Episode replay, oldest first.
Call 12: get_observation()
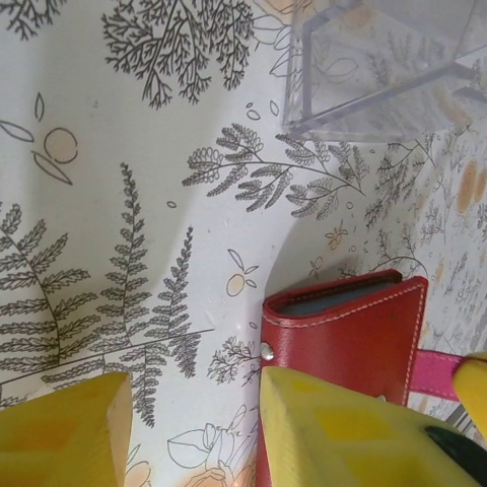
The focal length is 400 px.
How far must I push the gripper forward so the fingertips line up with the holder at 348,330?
Looks like 4.4 centimeters.
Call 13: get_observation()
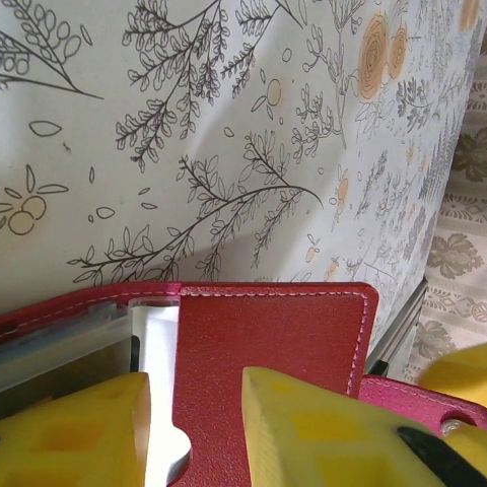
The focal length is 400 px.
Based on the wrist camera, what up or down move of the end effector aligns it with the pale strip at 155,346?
You need 0.6 centimeters up.
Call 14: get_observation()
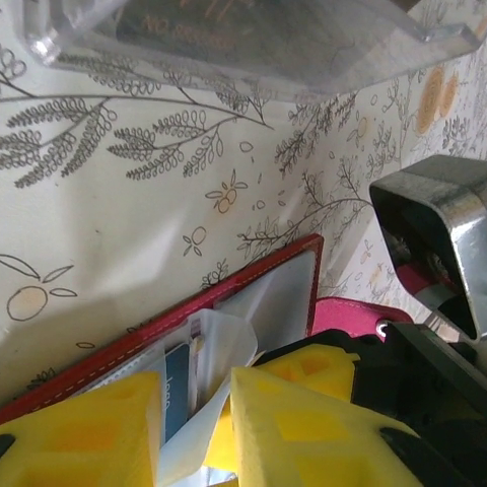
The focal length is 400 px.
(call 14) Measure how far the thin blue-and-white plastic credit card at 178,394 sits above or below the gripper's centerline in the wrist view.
2.5 centimeters down in the tool frame.
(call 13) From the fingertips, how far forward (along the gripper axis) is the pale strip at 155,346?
I'd say 0.8 centimeters.
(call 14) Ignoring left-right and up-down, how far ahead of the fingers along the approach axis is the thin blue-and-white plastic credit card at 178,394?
2.2 centimeters forward.
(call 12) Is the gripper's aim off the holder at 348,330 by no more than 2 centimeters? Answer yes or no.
No.
